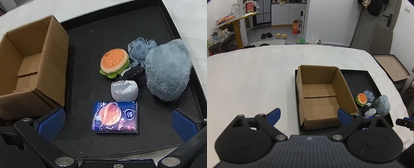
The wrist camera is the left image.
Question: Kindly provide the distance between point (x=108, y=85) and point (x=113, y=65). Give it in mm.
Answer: approx 39 millimeters

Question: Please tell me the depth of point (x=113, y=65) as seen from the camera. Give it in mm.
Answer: 317 millimeters from the camera.

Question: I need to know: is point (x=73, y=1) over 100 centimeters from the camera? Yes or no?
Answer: no

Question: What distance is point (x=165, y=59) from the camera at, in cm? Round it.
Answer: Close to 24 centimeters.

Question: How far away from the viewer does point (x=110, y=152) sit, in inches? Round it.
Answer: 10 inches or so.

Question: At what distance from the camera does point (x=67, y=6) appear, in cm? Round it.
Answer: Around 56 centimeters.

